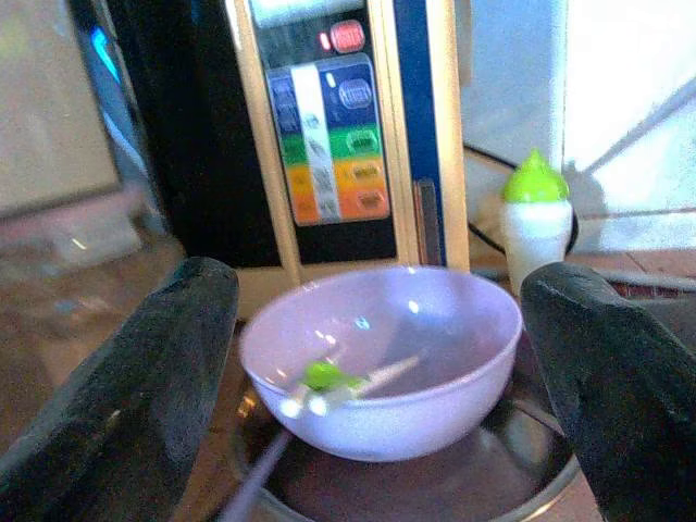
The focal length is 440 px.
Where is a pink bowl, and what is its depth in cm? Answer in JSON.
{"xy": [381, 315], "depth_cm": 29.1}
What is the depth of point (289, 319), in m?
0.26
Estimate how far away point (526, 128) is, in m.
0.41
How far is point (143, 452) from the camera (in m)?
0.06
